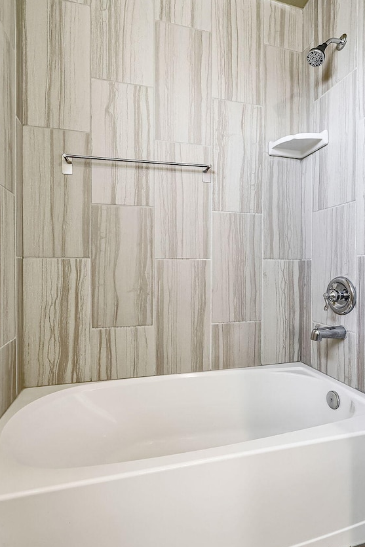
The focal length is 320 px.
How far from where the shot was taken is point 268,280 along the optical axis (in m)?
1.87

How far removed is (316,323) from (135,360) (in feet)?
3.32

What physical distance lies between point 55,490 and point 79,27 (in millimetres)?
1895

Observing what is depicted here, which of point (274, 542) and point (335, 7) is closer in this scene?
point (274, 542)

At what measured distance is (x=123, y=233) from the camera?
166 cm

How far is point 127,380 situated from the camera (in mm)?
1619

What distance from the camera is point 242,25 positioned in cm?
182

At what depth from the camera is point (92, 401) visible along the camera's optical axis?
1.53 metres

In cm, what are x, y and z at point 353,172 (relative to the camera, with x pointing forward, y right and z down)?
(153, 81, -48)

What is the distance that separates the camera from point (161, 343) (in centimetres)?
172

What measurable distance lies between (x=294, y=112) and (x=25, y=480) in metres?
2.12

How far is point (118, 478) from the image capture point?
892 mm

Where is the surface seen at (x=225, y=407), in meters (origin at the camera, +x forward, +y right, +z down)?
(1.71, 0.23, 0.72)

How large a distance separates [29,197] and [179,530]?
1.45 metres

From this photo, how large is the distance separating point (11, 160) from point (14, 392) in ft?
3.27

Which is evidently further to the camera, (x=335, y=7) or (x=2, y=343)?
(x=335, y=7)

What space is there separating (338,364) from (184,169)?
1.28 meters

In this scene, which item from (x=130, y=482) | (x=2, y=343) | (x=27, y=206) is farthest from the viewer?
(x=27, y=206)

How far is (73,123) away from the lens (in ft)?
5.20

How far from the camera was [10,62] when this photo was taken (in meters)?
1.39

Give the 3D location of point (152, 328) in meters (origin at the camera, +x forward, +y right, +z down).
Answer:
(1.70, -0.16, 0.29)

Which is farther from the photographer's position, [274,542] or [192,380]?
[192,380]

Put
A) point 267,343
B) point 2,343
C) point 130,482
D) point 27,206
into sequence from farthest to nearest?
point 267,343
point 27,206
point 2,343
point 130,482
